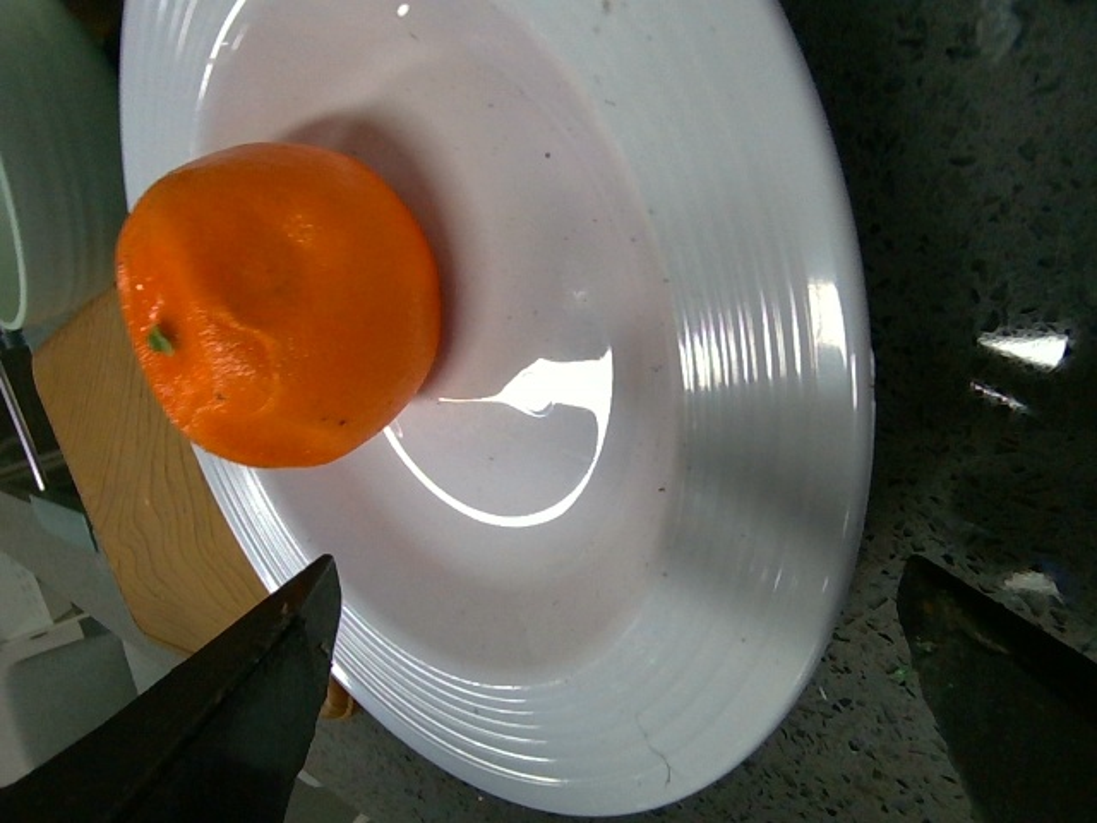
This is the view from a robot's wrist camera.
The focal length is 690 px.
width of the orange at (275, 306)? 7.2 centimeters
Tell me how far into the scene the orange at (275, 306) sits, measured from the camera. 13.4 centimeters
